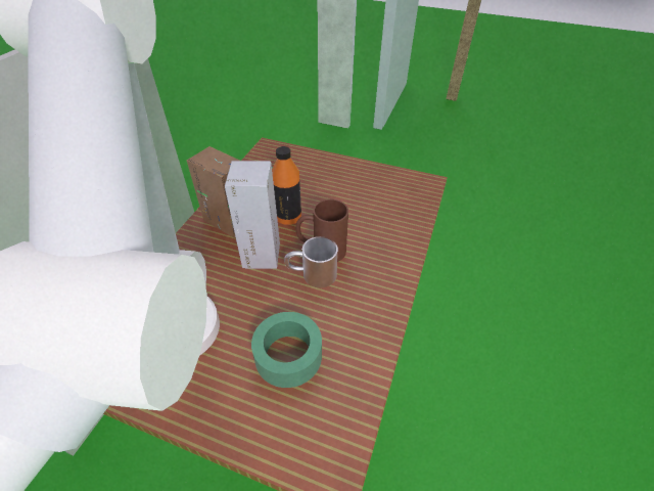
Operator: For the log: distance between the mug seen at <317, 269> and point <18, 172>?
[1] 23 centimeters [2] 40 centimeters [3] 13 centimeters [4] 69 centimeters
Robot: 4
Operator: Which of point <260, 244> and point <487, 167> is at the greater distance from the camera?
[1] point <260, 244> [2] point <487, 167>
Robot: 2
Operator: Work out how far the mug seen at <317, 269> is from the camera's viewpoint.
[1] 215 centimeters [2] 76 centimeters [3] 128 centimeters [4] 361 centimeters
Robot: 2
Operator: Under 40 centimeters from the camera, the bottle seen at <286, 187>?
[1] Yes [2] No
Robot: 2
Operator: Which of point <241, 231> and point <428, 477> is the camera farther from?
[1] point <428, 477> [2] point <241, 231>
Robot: 1
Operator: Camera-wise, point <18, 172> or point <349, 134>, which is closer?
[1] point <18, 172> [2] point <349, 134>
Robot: 1
